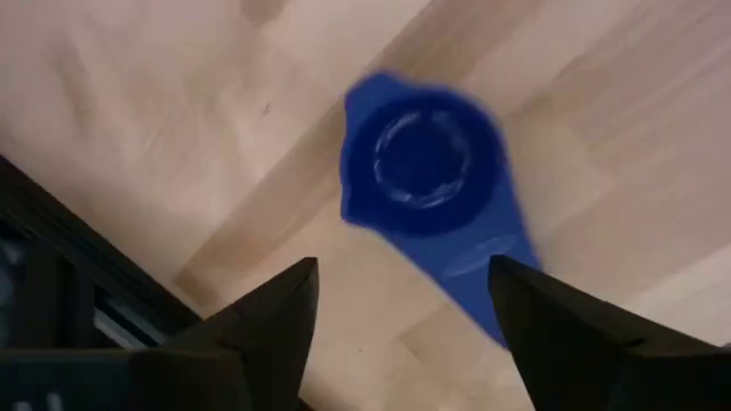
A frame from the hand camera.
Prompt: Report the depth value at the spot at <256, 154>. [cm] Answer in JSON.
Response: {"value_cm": 15.2}

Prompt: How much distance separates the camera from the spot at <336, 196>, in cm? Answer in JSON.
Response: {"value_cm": 15.5}

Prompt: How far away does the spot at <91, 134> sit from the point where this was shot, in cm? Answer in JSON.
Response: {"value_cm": 15.8}

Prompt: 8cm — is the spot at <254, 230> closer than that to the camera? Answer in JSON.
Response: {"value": false}

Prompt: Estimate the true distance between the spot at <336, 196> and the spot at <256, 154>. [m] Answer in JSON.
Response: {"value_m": 0.037}

